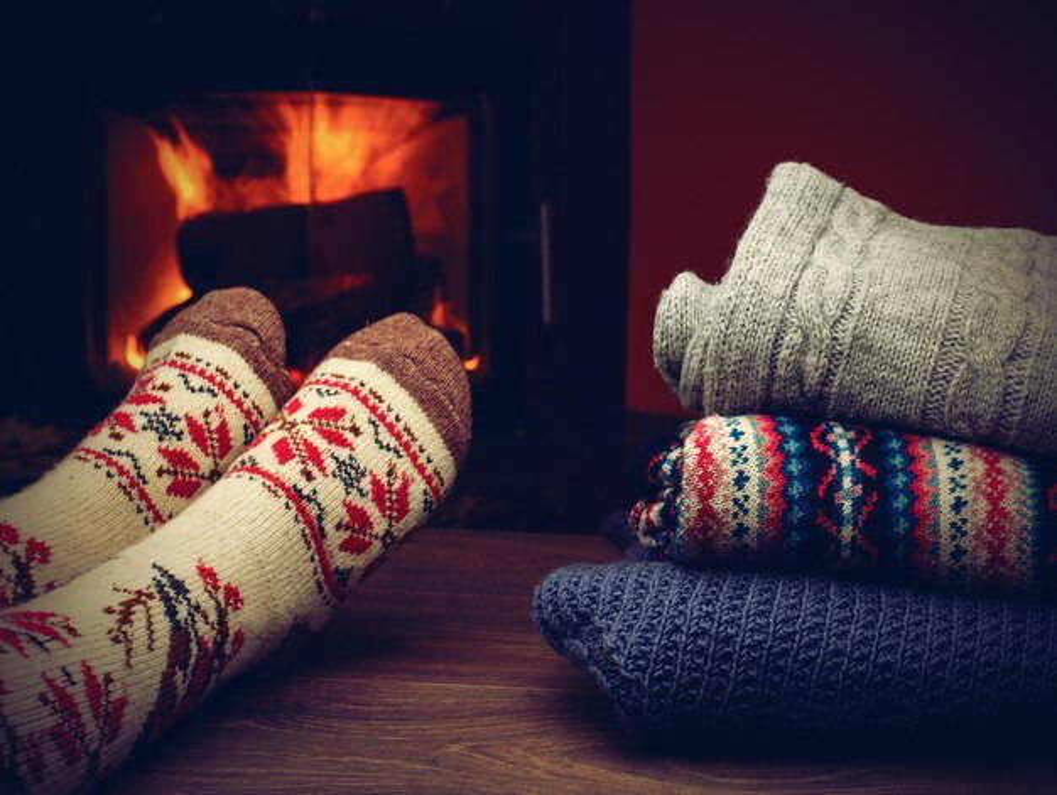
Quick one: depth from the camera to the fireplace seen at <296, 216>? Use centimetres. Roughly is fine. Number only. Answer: 201
